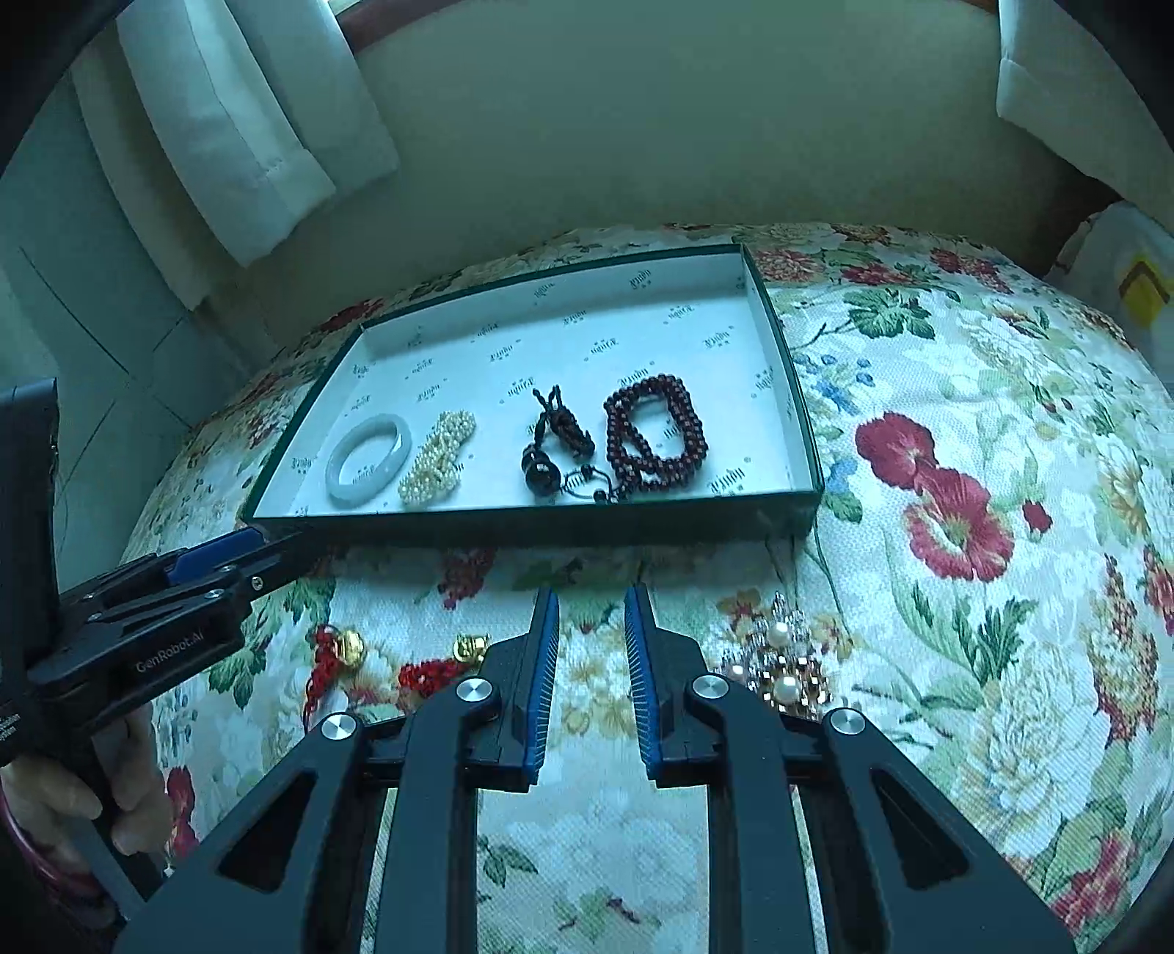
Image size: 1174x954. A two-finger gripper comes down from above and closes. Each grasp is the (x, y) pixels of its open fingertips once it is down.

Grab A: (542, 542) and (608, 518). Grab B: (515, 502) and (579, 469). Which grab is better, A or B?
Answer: B

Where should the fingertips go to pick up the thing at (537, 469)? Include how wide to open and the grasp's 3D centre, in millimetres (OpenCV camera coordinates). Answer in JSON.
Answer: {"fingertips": [[506, 493], [583, 462]], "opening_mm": 41, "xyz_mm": [-23, -6, 221]}

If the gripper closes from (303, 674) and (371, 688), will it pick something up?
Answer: Yes

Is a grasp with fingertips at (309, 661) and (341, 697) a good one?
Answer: Yes

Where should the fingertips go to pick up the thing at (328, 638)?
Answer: [[313, 657], [350, 691]]

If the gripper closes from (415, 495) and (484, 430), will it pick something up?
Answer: No

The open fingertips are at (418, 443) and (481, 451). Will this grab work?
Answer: Yes

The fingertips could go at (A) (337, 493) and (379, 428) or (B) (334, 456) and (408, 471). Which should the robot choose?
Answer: B

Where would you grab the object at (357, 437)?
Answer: [[322, 507], [418, 415]]

